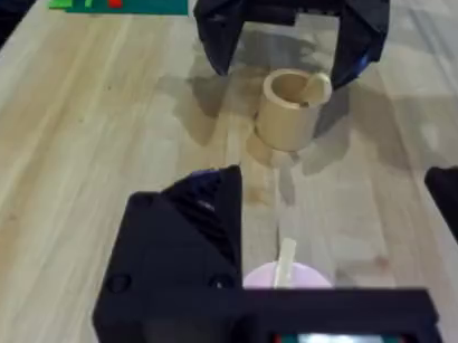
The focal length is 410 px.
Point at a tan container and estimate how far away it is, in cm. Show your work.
Position in the image: (292, 114)
Opposite edges: (283, 150), (300, 71)
Apparent size = sqrt((300 - 283)^2 + (150 - 71)^2) = 81 px
Real size: about 7.9 cm
Distance from the camera = focal length * real size / apparent size = 410 * 7.9 / 81 = 40.0 cm
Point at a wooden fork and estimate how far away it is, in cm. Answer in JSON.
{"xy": [284, 260], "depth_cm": 31.0}
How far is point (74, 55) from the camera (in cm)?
47.8
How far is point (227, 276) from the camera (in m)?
0.108
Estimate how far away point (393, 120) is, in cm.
44.6
